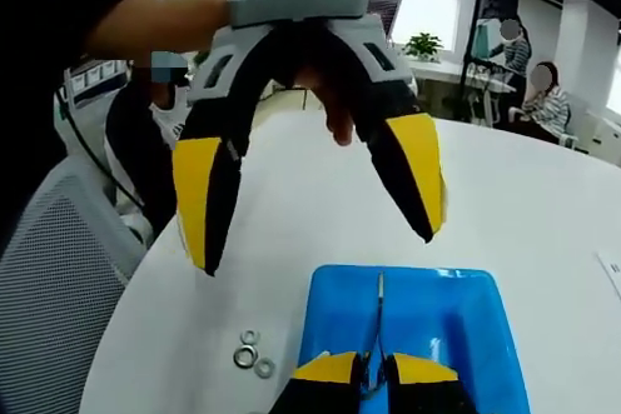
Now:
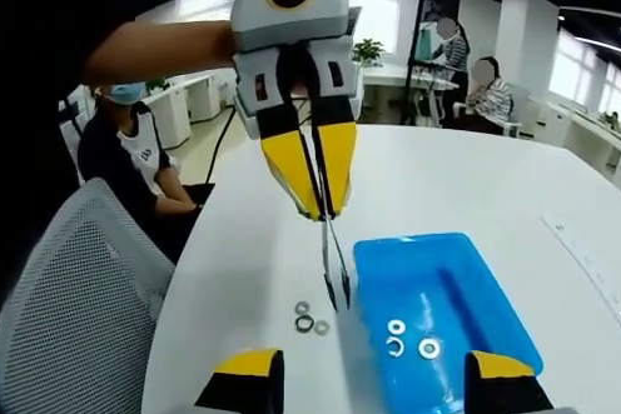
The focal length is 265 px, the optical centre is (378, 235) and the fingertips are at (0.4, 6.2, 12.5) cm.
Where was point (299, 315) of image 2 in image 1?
[245, 346]
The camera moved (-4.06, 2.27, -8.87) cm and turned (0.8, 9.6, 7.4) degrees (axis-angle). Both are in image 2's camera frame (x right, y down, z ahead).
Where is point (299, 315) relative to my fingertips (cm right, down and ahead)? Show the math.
In image 1: (245, 346)
Lens distortion: too large to triangulate
Depth ≈ 24.0 cm
Right of the camera ≈ -7.6 cm
Down from the camera ≈ 7.8 cm
Offset = (right, down, depth) - fingertips = (-7.6, 7.8, 24.0) - (0.4, 6.2, 12.5) = (-8.0, 1.6, 11.5) cm
Between the fingers? no
